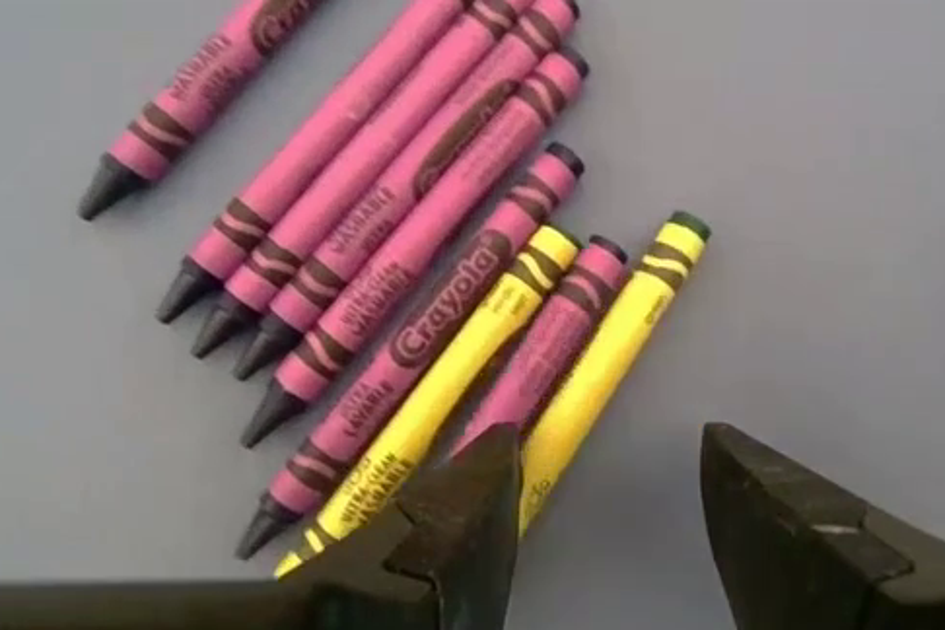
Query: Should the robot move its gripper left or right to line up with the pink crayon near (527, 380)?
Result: left
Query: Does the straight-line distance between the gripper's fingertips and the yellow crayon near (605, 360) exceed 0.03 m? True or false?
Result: false
